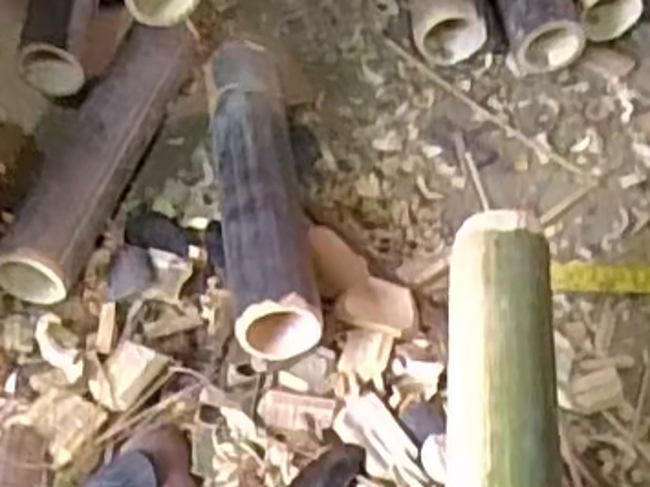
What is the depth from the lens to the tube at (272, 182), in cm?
75.6
